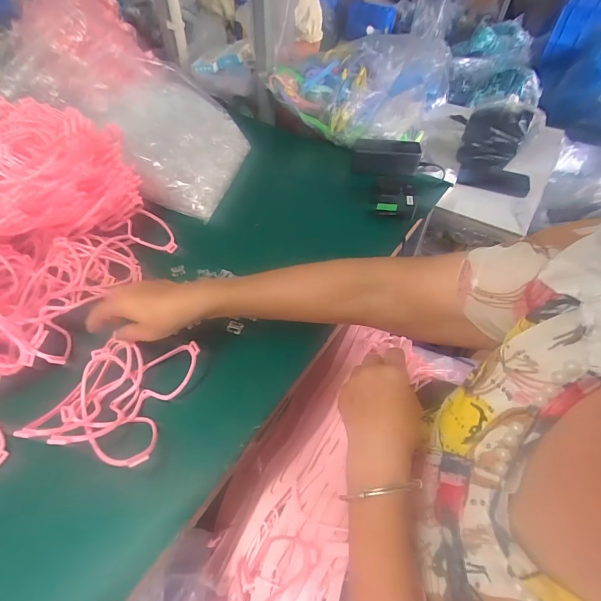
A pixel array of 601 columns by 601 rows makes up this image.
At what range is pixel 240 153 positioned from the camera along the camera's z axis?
74.2 cm

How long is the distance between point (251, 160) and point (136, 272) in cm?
37.1

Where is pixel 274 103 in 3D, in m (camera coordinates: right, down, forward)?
(-0.062, -0.478, 0.863)

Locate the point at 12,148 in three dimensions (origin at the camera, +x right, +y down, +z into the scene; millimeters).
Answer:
(-388, -204, 480)

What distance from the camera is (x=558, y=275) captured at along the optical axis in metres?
0.240

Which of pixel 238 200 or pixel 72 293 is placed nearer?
pixel 72 293

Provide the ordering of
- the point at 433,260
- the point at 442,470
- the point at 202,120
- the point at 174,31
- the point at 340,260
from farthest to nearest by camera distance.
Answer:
the point at 174,31 → the point at 202,120 → the point at 340,260 → the point at 433,260 → the point at 442,470

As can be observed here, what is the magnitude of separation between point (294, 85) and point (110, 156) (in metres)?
0.468

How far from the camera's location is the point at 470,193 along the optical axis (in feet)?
2.754

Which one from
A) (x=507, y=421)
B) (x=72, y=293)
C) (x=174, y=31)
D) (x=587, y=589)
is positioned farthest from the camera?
(x=174, y=31)

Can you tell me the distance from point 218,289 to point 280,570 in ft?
1.097

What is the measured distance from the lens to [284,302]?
385 millimetres

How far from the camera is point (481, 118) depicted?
91.3 cm

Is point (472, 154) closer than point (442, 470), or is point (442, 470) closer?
point (442, 470)

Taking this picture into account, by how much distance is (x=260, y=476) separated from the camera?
0.467 m

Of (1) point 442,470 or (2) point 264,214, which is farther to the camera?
(2) point 264,214

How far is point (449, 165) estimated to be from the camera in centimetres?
86.8

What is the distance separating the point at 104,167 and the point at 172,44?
0.623 metres

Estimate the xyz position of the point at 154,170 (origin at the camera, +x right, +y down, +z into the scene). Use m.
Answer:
(-0.255, -0.226, 0.623)

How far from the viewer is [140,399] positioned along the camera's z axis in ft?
1.320

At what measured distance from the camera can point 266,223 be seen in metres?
0.811

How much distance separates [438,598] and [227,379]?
1.065ft
